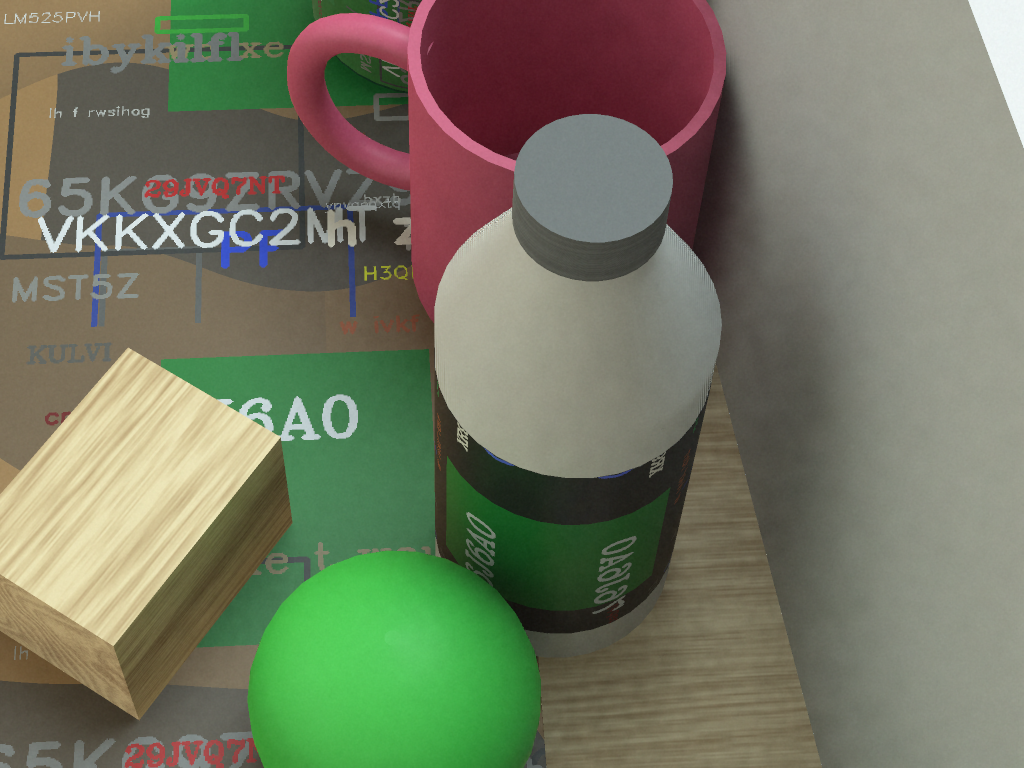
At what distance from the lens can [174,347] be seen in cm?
54.4

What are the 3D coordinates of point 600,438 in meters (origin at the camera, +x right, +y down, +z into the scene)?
(0.018, 0.011, 0.406)

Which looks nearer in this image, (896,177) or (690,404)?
(896,177)

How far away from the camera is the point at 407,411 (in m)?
0.536

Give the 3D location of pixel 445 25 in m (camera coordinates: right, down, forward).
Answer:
(-0.017, -0.090, 0.506)

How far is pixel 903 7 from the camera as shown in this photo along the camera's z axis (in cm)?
35.6

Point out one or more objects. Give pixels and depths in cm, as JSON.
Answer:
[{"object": "bottle", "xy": [573, 386], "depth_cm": 39.9}]

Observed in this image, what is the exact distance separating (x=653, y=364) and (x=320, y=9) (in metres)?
0.226

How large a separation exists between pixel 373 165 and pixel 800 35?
0.158 m

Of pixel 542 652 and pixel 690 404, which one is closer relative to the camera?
pixel 690 404

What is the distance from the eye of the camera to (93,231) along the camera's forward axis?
1.847ft

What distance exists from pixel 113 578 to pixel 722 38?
19.4 centimetres

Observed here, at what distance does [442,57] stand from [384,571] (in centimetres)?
14.4

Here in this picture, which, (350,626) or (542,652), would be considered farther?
(542,652)

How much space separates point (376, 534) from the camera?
518mm

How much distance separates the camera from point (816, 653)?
479mm

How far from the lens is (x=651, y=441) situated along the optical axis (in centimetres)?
41.4

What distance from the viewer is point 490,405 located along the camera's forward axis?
0.408 m
